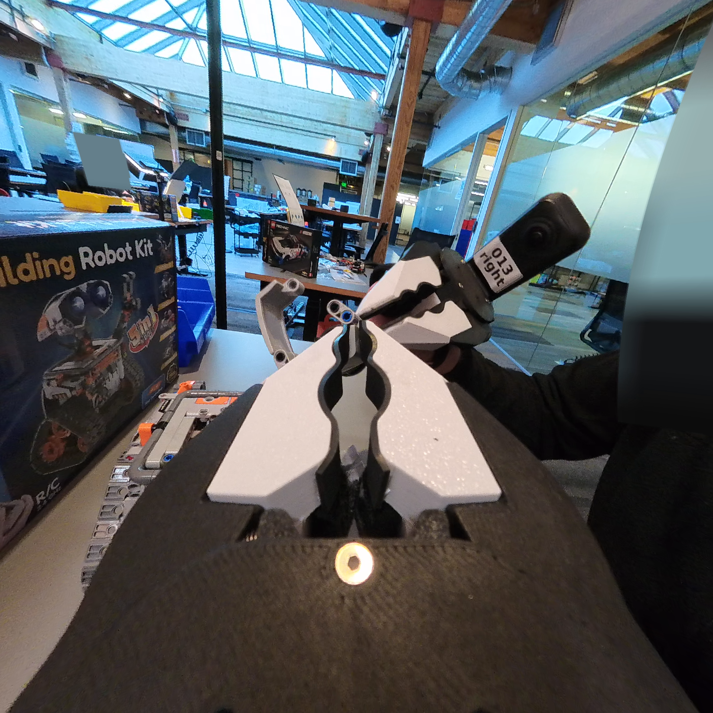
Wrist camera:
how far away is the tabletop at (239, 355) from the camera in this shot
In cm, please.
56.6cm

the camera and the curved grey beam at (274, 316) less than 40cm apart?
yes

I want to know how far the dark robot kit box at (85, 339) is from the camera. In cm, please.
26.6cm

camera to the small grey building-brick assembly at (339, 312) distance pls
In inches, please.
5.6in

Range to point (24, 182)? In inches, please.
133.4in

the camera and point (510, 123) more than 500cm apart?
no

